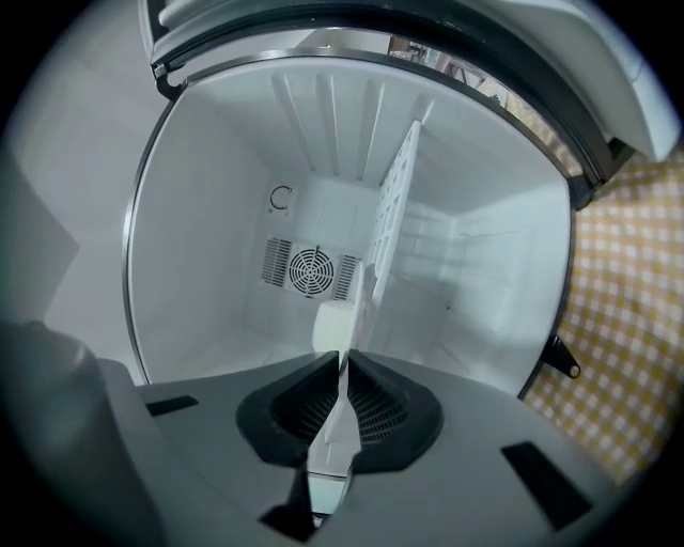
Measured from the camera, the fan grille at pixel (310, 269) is 11.2 in away.
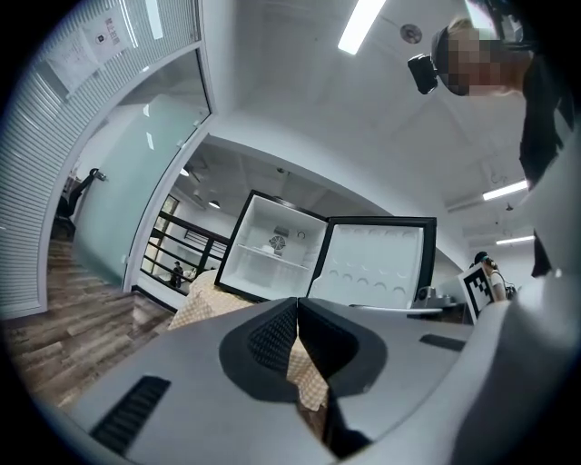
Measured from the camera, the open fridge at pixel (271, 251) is 26.1 in away.
